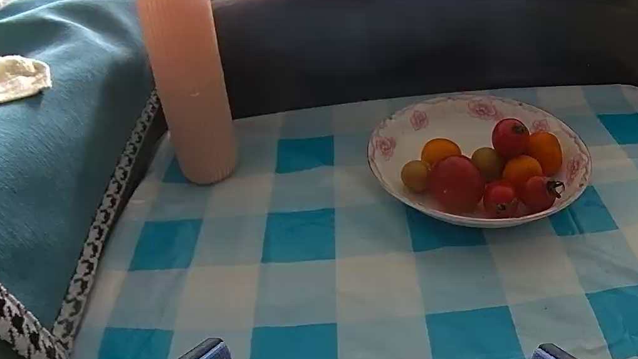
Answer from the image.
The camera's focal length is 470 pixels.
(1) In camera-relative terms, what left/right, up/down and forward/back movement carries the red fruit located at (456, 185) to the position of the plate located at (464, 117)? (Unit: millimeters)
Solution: Right 24 mm, up 79 mm, forward 101 mm
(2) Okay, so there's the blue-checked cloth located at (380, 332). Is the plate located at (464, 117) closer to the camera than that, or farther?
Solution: Farther
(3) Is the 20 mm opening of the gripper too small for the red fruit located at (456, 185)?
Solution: Yep
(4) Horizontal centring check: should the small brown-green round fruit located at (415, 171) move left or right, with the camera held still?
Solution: Left
